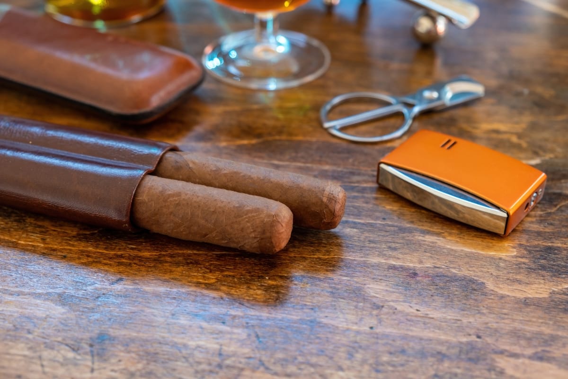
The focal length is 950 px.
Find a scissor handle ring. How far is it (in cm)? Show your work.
Position in the image: (369, 95)
Edges: (320, 116), (411, 117)
Apparent size = sqrt((411 - 320)^2 + (117 - 116)^2) = 91 px
Physical size ≈ 4.1 cm
Distance = focal length * physical size / apparent size = 950 * 4.1 / 91 = 42.8 cm
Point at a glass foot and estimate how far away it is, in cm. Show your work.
Position in the image: (266, 59)
Edges: (202, 59), (330, 59)
Apparent size = 330 - 202 = 128 px
Physical size ≈ 6.4 cm
Distance = focal length * physical size / apparent size = 950 * 6.4 / 128 = 47.5 cm
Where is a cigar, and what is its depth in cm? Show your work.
Position in the image: (262, 184)
Edges: (162, 158), (344, 208)
Apparent size = sqrt((344 - 162)^2 + (208 - 158)^2) = 189 px
Physical size ≈ 7.0 cm
Distance = focal length * physical size / apparent size = 950 * 7.0 / 189 = 35.2 cm
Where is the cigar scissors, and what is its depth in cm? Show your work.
Position in the image: (400, 105)
Edges: (322, 125), (484, 87)
Apparent size = sqrt((484 - 322)^2 + (125 - 87)^2) = 166 px
Physical size ≈ 7.6 cm
Distance = focal length * physical size / apparent size = 950 * 7.6 / 166 = 43.5 cm
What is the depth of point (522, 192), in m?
0.360
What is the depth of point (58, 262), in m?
0.352
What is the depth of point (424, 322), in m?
0.330
